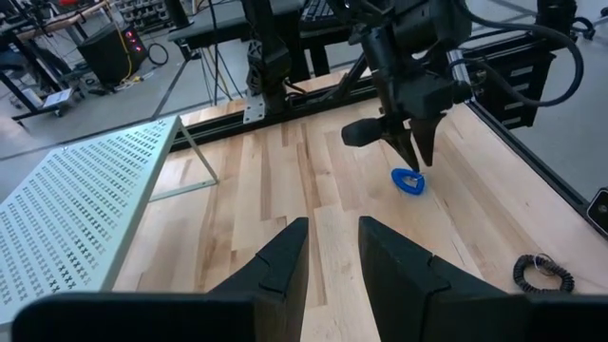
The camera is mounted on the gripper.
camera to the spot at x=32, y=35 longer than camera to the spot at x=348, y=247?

yes

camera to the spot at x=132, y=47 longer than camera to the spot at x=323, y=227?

yes

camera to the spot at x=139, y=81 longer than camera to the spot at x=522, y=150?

yes

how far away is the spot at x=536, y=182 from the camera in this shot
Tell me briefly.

Somewhere near 0.412 meters.

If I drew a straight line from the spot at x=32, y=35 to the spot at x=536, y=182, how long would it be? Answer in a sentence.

My estimate is 4.813 meters.

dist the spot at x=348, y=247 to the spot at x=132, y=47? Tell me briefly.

roughly 4.691 meters

